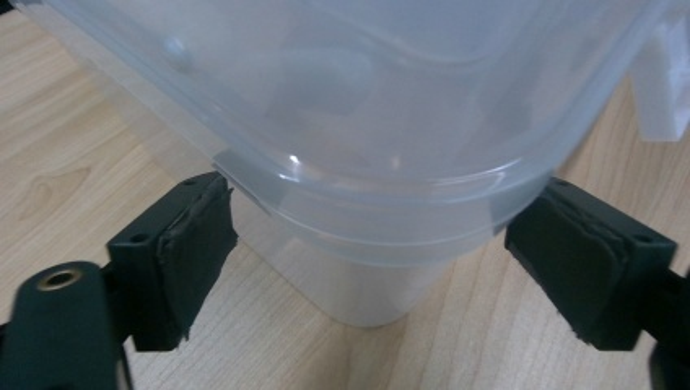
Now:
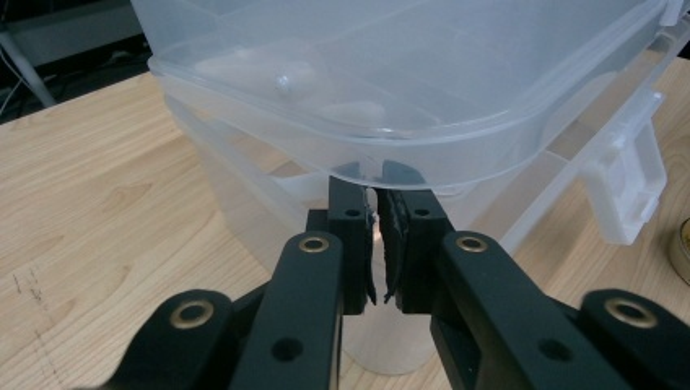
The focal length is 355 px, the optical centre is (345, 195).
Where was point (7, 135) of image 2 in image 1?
out of view
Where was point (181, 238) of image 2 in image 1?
hidden
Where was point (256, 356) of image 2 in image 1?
on the gripper
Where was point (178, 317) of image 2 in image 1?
on the gripper
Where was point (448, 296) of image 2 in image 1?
on the gripper
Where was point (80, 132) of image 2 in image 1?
out of view
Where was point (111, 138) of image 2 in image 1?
[18, 99]
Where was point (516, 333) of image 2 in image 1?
on the gripper
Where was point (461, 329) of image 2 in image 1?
on the gripper
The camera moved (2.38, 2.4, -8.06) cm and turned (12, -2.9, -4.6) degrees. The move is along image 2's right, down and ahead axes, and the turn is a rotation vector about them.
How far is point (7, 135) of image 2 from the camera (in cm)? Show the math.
In image 1: out of view, so can't triangulate
Depth by eye ≈ 31.9 cm
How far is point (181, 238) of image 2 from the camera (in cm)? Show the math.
In image 1: hidden, so can't triangulate
Depth by eye ≈ 24.2 cm
